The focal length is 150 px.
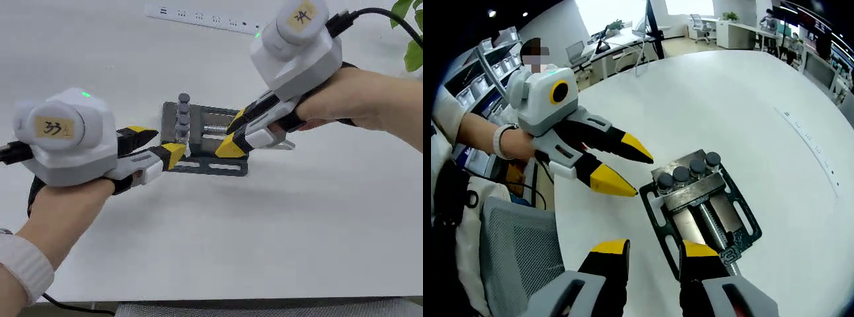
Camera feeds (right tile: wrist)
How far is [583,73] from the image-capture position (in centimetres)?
315.7

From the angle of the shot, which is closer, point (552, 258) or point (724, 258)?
point (724, 258)

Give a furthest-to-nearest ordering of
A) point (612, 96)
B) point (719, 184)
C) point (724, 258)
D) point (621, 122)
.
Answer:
point (612, 96) → point (621, 122) → point (719, 184) → point (724, 258)

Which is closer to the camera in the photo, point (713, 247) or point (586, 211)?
point (713, 247)

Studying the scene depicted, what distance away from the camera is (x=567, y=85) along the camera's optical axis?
139 mm

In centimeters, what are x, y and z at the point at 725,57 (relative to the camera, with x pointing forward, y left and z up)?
(46.8, -35.0, 45.5)

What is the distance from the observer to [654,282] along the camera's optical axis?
0.151 metres

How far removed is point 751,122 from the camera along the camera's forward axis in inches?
9.92

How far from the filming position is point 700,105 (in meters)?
0.314

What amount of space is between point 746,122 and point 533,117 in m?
0.363

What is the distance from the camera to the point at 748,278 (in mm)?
112

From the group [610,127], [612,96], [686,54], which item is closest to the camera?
[610,127]

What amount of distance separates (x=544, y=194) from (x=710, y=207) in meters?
1.626

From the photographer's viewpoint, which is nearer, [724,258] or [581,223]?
[724,258]

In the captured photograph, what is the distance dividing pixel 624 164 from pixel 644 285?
20.8cm

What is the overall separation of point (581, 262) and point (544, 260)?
0.308 ft

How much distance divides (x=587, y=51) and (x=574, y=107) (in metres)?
1.988

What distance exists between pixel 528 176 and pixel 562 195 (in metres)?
1.584

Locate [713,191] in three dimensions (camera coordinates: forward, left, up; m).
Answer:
(0.165, -0.088, -0.040)

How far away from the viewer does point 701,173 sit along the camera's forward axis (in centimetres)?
16.3

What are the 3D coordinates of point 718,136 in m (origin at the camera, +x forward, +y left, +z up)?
(0.255, -0.143, 0.044)

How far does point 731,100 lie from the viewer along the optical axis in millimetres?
303

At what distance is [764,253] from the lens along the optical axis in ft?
0.407
